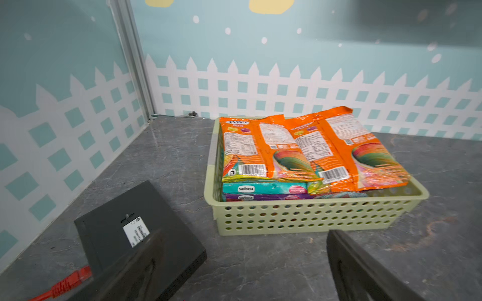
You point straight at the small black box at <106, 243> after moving 17 cm to the left and 10 cm down.
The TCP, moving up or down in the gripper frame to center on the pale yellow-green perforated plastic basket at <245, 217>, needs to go 8 cm down.
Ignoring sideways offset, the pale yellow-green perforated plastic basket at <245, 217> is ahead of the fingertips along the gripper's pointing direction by 9 cm.
